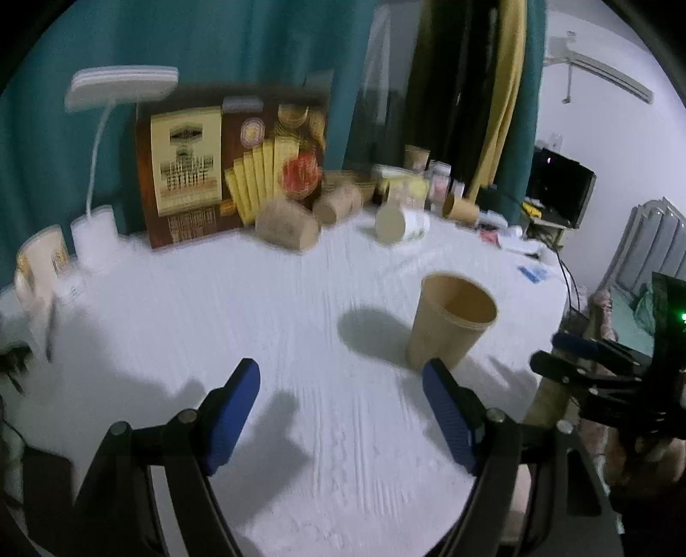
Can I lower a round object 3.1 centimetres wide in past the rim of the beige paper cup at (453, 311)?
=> Yes.
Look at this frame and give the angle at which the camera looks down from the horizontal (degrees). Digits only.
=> 35
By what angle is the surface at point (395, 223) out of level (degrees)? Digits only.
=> 86
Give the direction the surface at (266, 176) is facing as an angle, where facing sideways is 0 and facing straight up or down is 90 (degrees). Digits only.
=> 0
